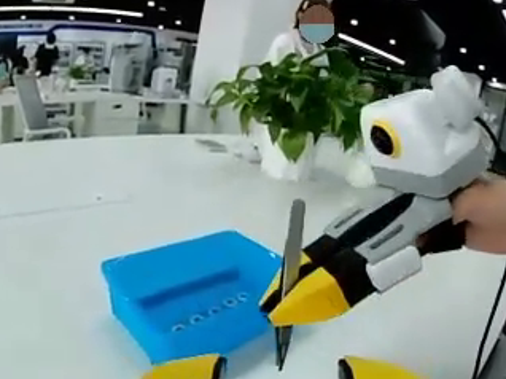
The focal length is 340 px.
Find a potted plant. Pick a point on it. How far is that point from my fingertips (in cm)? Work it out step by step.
Where the fingertips would meet: pixel (293, 351), depth ≈ 11.6 cm
Potted plant: pixel (299, 99), depth ≈ 67.6 cm
Ahead = object depth − fingertip depth = 67.6 − 11.6 = 56.0 cm
Right of the fingertips ≈ 2.9 cm
Down from the fingertips ≈ -25.5 cm
Distance = √(ahead² + right² + down²) = √(56.0² + 2.9² + (-25.5)²) = 61.6 cm
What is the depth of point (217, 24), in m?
3.192
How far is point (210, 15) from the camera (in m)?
3.288
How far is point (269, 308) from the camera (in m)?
0.217
